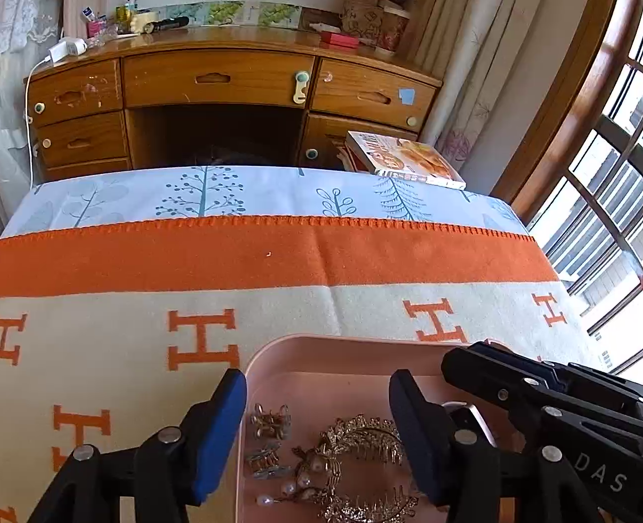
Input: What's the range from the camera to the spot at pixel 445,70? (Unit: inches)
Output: 27.0 in
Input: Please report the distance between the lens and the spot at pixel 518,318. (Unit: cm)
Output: 25.5 cm
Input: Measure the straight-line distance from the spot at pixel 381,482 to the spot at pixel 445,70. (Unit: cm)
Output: 91.2 cm
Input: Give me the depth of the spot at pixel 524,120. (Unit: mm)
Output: 608 mm
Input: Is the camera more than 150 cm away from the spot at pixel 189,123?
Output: No
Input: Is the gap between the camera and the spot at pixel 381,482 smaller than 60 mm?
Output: No
